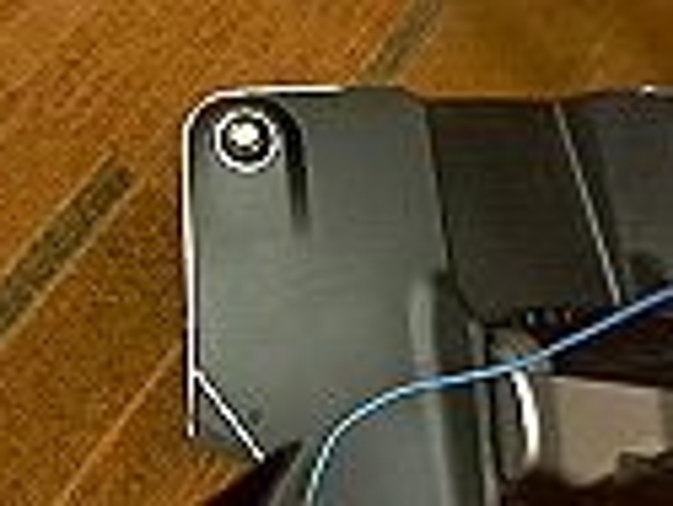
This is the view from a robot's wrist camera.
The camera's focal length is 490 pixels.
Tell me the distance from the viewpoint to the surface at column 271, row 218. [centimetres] 43.3 cm.
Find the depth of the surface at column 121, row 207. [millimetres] 700 mm.
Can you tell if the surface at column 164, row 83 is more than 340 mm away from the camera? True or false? True.
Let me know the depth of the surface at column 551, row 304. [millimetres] 478 mm.
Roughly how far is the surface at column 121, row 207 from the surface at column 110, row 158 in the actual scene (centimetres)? 7.0 cm.
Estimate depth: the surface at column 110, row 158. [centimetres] 70.5 cm.
